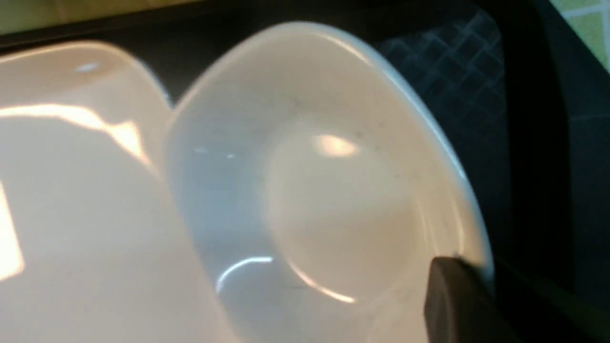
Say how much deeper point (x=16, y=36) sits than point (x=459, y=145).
0.034m
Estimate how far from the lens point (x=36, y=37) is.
0.188m
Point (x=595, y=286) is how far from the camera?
0.151m
